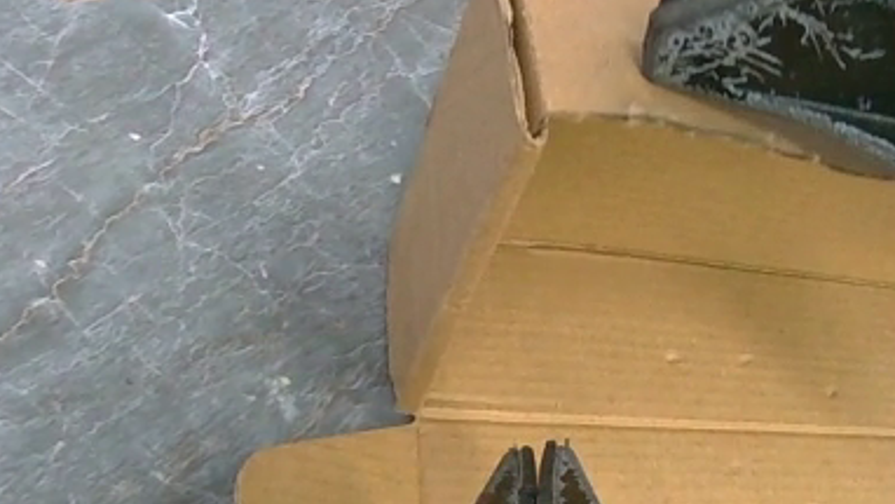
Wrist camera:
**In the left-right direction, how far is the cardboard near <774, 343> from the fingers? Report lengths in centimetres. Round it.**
6 right

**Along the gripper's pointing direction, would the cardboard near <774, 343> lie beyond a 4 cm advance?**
Yes

